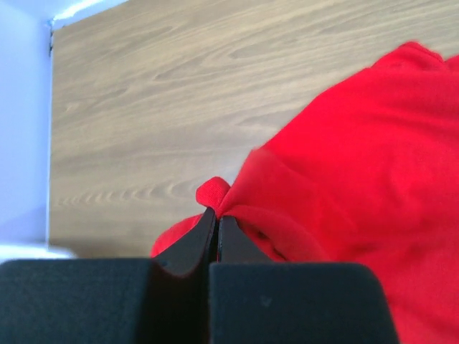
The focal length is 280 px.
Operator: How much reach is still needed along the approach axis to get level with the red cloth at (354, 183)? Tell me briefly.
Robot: The approach-axis offset between the TCP and the red cloth at (354, 183) is 9.8 centimetres.
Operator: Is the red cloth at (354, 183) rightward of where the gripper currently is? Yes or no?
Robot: yes
